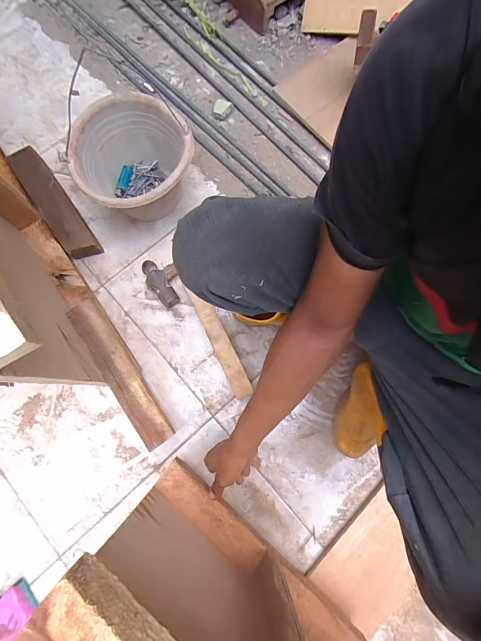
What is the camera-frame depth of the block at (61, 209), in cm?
72.0
